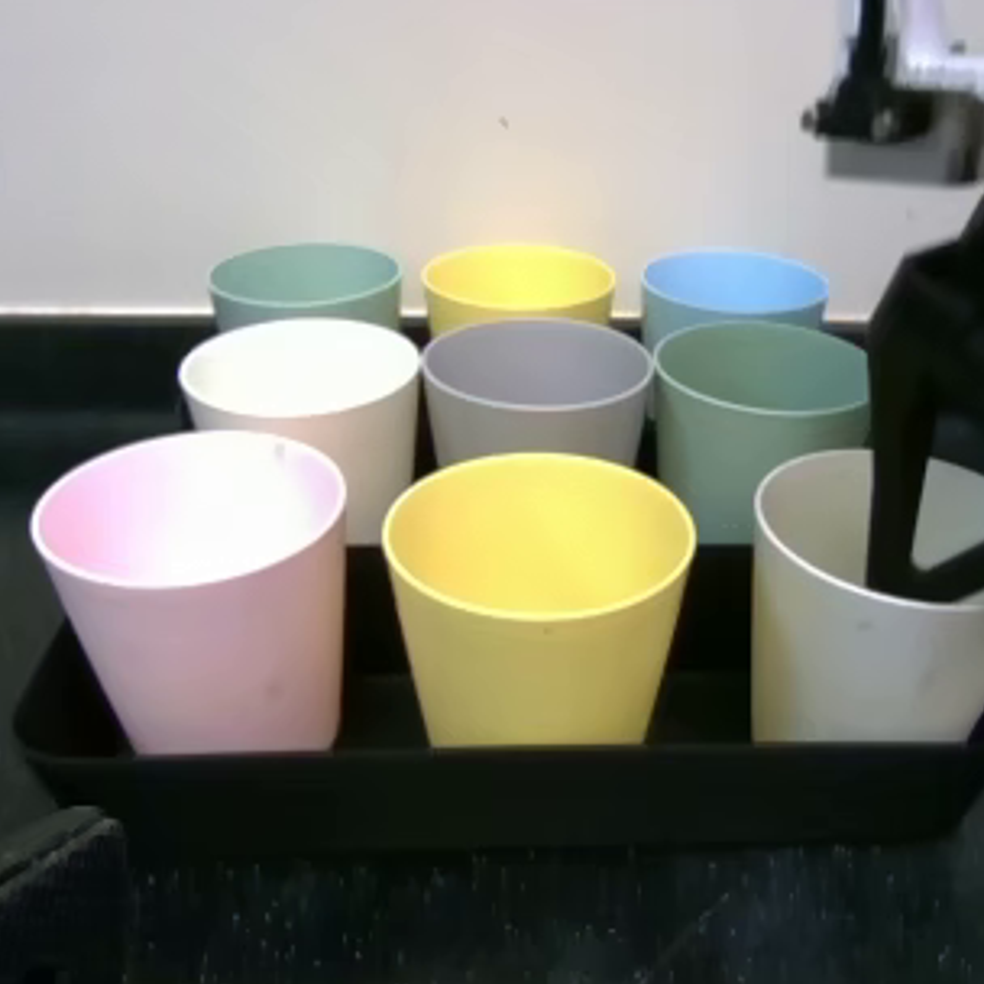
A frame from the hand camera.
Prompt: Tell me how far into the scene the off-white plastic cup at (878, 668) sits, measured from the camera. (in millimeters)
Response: approximately 253mm

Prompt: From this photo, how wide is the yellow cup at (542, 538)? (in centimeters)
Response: approximately 6.6cm

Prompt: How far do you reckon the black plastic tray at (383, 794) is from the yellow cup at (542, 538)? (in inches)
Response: approximately 3.1in

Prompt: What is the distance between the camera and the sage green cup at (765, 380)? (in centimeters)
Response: approximately 37.7cm

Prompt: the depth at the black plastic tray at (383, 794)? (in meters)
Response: approximately 0.266m

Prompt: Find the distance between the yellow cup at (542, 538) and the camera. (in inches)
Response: approximately 11.4in

